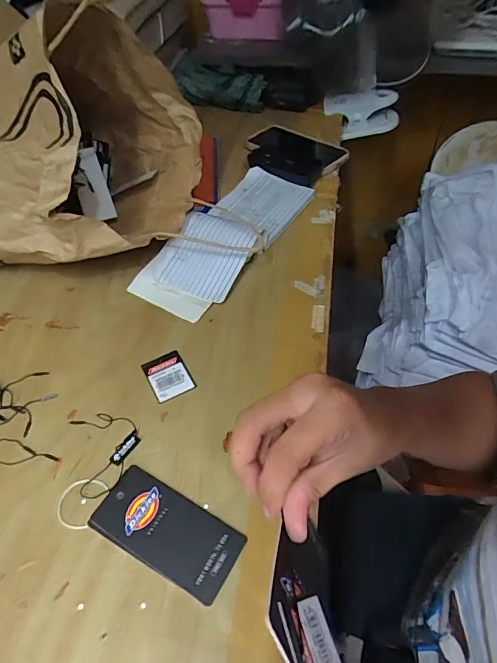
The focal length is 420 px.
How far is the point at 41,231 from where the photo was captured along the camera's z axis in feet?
1.34

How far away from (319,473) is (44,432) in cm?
26.1

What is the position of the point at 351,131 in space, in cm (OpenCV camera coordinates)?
(19.0, -37.1, 77.8)

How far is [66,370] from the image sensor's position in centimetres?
40.8

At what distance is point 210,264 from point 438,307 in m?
0.39

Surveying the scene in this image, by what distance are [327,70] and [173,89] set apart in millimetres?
348

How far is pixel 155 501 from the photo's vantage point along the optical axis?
320 mm

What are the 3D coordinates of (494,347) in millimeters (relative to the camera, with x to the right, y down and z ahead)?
(403, 27, 688)

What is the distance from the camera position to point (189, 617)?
0.897ft

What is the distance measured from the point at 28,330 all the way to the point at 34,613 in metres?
0.27

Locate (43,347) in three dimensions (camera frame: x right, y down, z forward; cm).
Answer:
(-20.8, 1.7, 42.6)

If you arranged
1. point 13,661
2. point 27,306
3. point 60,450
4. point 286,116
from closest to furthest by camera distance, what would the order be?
point 13,661, point 60,450, point 27,306, point 286,116

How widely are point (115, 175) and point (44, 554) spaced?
493mm

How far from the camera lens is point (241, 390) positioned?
387 millimetres

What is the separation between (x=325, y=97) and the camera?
76.2cm

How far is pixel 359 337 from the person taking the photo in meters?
1.03

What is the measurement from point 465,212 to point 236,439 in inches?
28.55

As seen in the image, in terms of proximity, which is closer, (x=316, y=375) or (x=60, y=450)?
(x=316, y=375)

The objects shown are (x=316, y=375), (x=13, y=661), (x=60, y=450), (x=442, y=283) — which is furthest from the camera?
(x=442, y=283)

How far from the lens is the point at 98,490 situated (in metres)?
0.33

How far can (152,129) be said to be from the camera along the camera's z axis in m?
0.55

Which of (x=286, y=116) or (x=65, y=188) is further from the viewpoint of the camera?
(x=286, y=116)

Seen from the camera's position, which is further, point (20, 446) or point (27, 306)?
point (27, 306)
